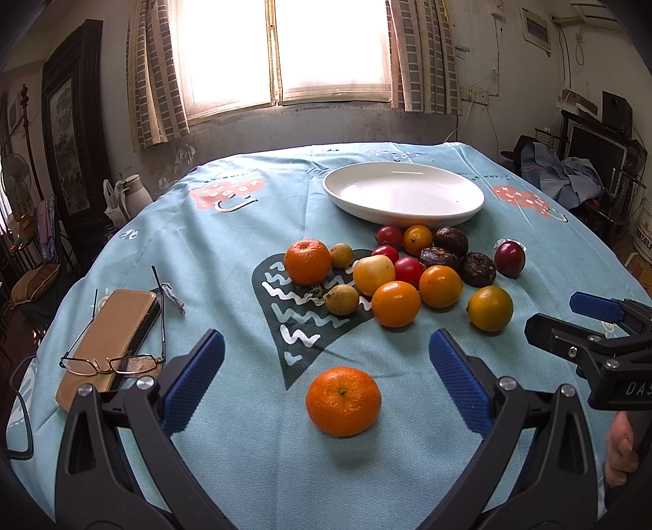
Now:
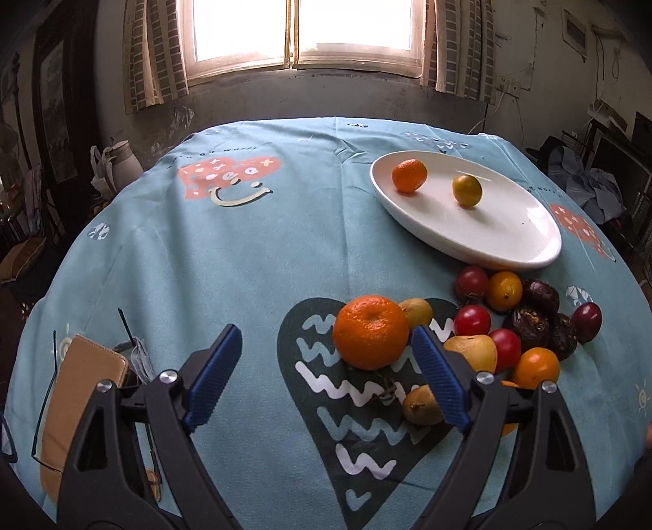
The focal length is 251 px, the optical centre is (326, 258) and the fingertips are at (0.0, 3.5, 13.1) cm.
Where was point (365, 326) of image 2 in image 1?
[299, 251]
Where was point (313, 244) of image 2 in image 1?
[282, 227]
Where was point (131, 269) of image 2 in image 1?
[159, 250]
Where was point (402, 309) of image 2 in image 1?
[330, 250]
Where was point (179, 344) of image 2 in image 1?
[194, 282]
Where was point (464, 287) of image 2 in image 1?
[379, 238]
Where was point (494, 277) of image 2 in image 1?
[407, 230]
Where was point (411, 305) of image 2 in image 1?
[336, 247]
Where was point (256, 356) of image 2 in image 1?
[239, 280]
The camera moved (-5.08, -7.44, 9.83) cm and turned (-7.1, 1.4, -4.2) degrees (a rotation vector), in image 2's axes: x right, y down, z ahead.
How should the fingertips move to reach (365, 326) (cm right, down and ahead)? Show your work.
Same point in image 1: (299, 251)
Lens distortion: small
With the camera's turn undone = (299, 251) rotated by (7.1, -1.4, 4.2) degrees = (294, 217)
Disparity in y = 217 − 326 = -109 px
Pixels from centre = 217 − 258 = -41 px
Depth = (focal length × move down − pixels from centre × move ahead) ÷ disparity = (251 × (-7.44) − (-41) × 9.83) ÷ (-109) = (-1867.44 − (-403.03)) ÷ (-109) = -1464.41 ÷ (-109) = 13.4 cm
Right of the camera ≈ 2.2 cm
Down from the camera ≈ 3.8 cm
From the fingertips = (right, down, depth) − fingertips = (2.2, 3.8, 13.4) − (0.0, 3.5, 13.1) = (2.2, 0.3, 0.3) cm
Between the fingers? maybe
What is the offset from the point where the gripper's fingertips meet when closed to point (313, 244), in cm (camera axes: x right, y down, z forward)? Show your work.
Same point in image 1: (282, 227)
Lens distortion: small
With the camera's turn undone = (282, 227) rotated by (7.1, -1.4, 4.2) degrees = (278, 191)
Disparity in y = 191 − 244 = -53 px
Pixels from centre = 191 − 258 = -67 px
Depth = (focal length × move down − pixels from centre × move ahead) ÷ disparity = (251 × (-7.44) − (-67) × 9.83) ÷ (-53) = (-1867.44 − (-658.61)) ÷ (-53) = -1208.83 ÷ (-53) = 22.8 cm
Right of the camera = (x − centre x) × depth ÷ focal length = (313 − 326) × 22.8 ÷ 251 = -1.2 cm
Down from the camera = (y − centre y) × depth ÷ focal length = (244 − 258) × 22.8 ÷ 251 = -1.3 cm
From the fingertips = (right, down, depth) − fingertips = (-1.2, -1.3, 22.8) − (0.0, 3.5, 13.1) = (-1.2, -4.8, 9.7) cm
Between the fingers? no
